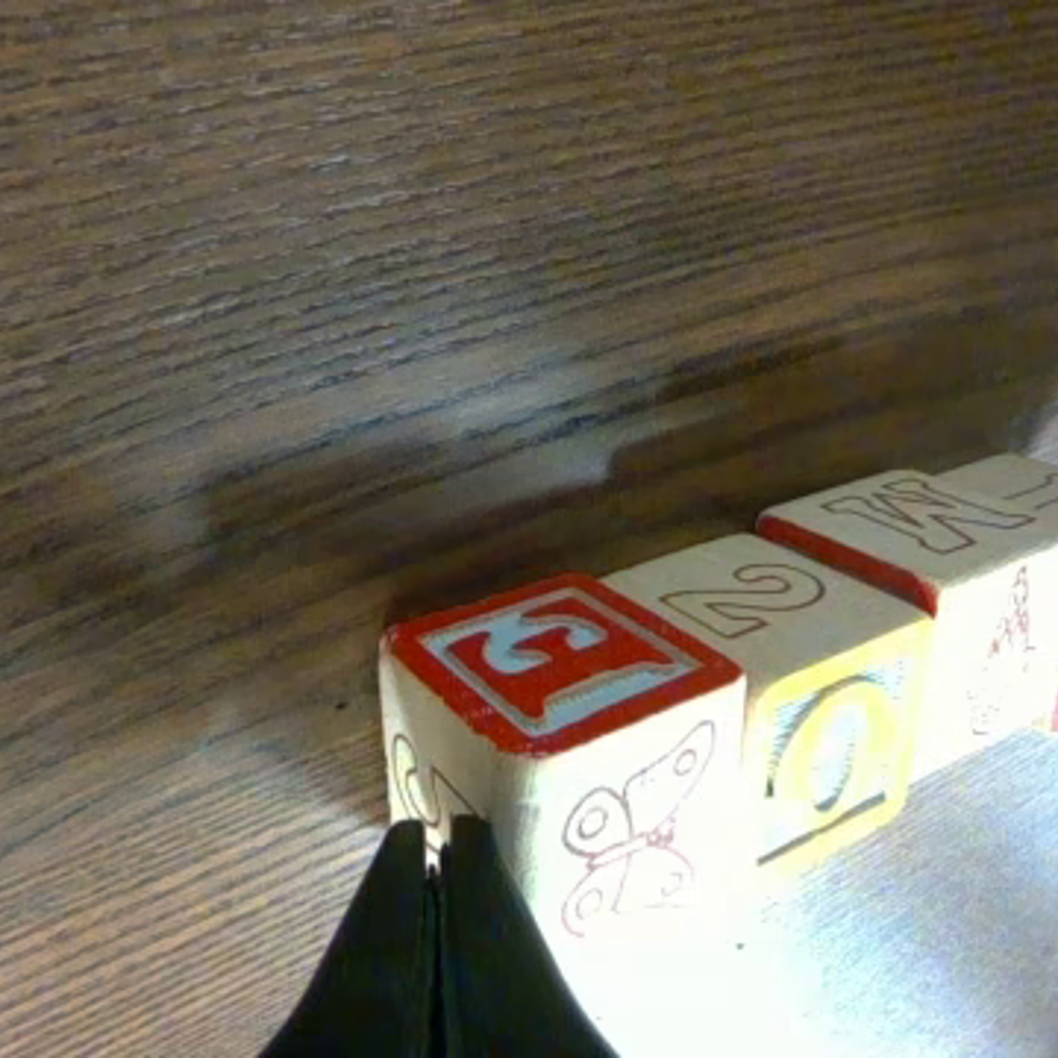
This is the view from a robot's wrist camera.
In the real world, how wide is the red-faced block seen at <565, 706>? About 4.0 centimetres across.
